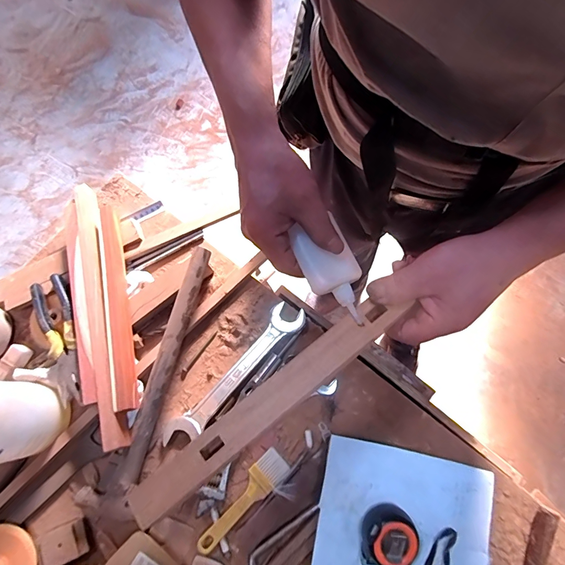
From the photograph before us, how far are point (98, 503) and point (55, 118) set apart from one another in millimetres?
1597

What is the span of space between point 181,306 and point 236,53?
31.6 centimetres

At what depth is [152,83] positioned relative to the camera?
1555 millimetres

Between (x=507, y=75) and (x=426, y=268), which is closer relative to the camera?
(x=507, y=75)

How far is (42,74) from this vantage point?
157.3 cm

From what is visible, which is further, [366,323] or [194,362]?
[194,362]

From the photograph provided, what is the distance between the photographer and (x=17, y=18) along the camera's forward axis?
5.588 feet

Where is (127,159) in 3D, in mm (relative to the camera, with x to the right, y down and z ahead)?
(-619, -490, 1449)

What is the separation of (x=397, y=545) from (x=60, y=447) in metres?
0.444

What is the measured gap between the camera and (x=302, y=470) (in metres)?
0.475

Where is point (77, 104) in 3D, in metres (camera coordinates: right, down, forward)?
(-0.871, -0.757, 1.543)

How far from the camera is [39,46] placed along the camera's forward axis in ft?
5.305

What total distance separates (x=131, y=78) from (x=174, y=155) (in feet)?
1.507

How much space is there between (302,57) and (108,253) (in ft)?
1.259

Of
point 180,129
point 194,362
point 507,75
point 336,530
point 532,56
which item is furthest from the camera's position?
point 180,129

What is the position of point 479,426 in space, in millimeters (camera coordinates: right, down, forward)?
(590, 433, 1089)

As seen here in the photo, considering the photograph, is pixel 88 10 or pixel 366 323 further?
pixel 88 10

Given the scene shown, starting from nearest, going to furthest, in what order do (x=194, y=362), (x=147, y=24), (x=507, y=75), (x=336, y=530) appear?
1. (x=507, y=75)
2. (x=336, y=530)
3. (x=194, y=362)
4. (x=147, y=24)

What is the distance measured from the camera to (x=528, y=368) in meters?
1.132

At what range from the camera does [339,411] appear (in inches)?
19.52

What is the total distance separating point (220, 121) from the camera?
148.3 centimetres

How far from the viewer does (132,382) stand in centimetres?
48.0

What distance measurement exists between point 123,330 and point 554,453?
3.983 ft
